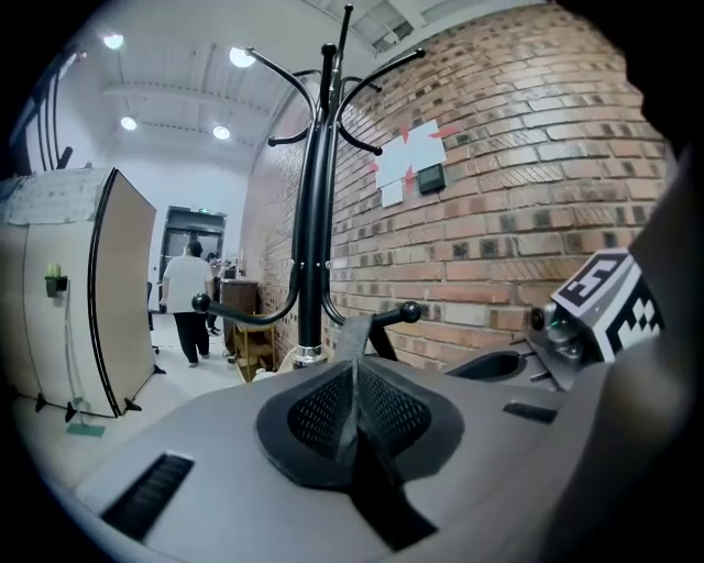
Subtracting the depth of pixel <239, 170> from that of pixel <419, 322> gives -124.3 inches.
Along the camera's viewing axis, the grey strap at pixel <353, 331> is 6.1 inches out.
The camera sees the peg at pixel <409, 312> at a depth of 5.9 inches.
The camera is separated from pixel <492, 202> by 13.5 inches.
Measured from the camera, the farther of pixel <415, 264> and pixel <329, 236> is pixel <415, 264>.
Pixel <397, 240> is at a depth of 22.3 inches.
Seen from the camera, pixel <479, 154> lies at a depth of 13.8 inches.
